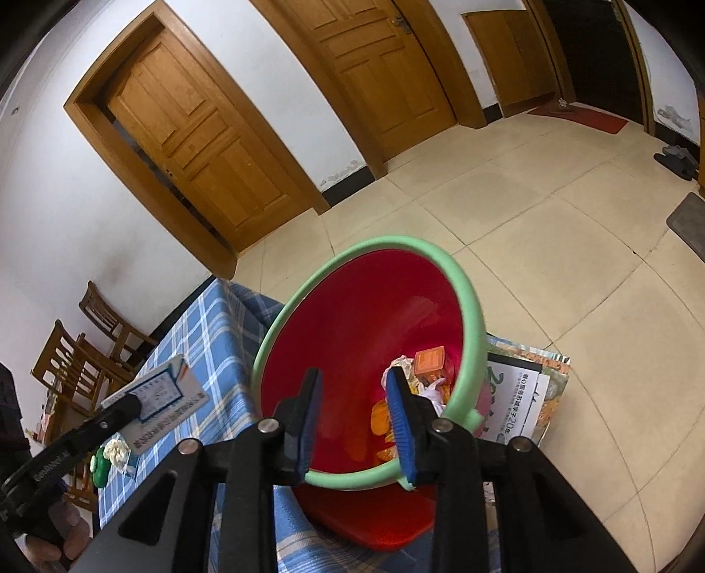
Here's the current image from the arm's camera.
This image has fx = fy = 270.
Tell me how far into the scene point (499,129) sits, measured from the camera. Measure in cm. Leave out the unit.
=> 147.4
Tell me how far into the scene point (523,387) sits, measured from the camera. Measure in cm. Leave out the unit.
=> 32.8
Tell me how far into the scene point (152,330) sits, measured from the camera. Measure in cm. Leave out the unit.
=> 199.4
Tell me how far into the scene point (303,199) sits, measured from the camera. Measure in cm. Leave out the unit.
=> 192.1
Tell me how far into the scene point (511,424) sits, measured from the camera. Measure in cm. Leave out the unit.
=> 30.6
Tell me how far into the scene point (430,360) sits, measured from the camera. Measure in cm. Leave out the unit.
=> 39.4
